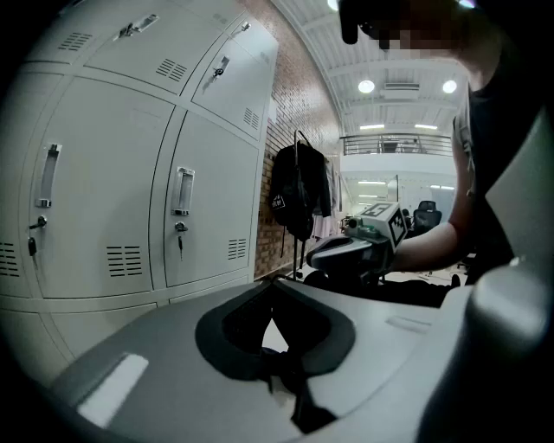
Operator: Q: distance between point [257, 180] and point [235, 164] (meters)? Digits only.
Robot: 0.108
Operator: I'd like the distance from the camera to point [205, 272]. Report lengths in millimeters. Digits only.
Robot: 316
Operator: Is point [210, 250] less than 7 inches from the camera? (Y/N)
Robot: N
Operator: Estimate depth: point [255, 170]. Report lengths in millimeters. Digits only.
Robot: 451
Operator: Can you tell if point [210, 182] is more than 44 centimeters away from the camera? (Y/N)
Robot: N
